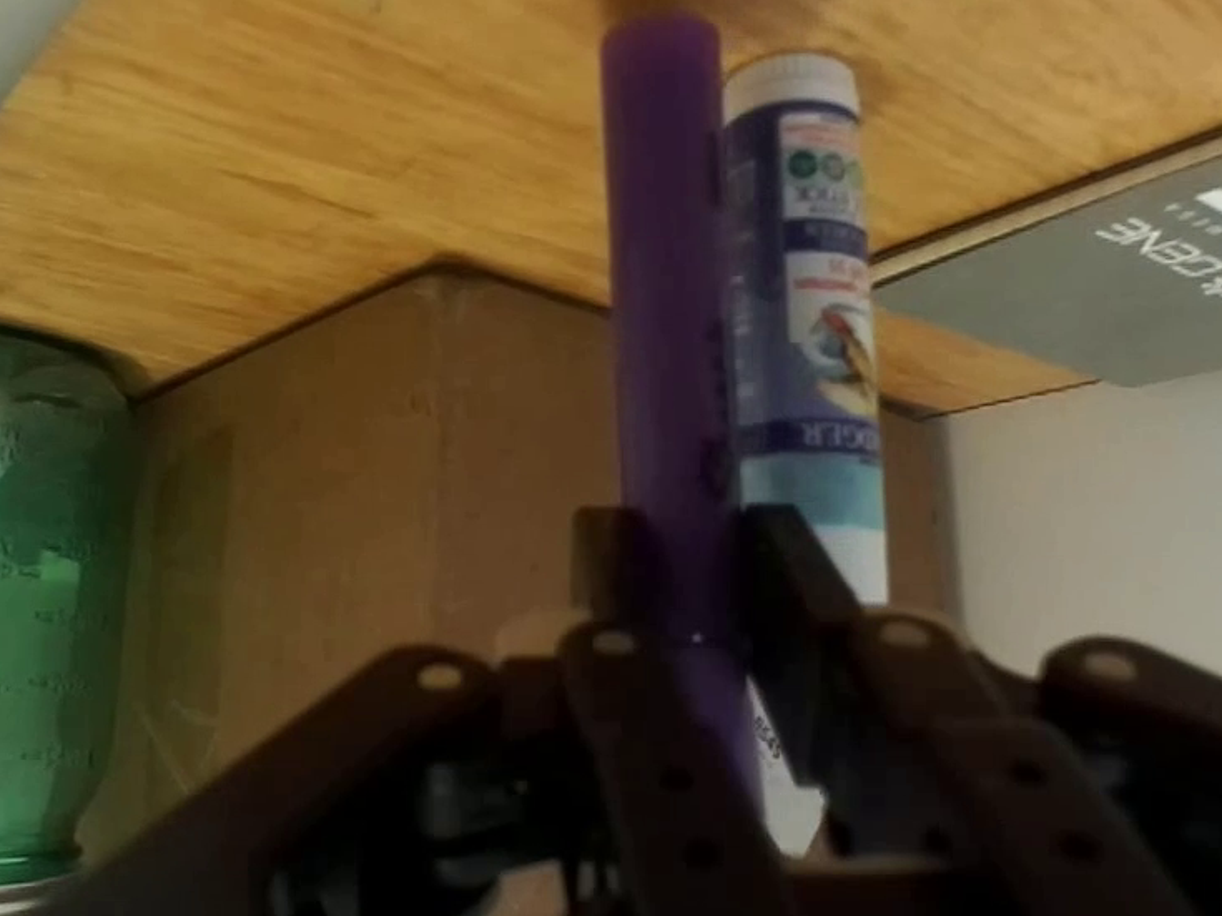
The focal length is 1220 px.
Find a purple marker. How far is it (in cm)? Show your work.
Pixel: (664, 47)
Opposite edges: (617, 404), (726, 399)
Span in pixels = sqrt((726 - 617)^2 + (404 - 399)^2) = 109 px
True span: about 1.5 cm
Distance from the camera = focal length * true span / span in pixels = 1220 * 1.5 / 109 = 16.8 cm
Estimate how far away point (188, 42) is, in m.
0.20
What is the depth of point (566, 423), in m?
0.30
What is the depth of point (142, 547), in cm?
37.9
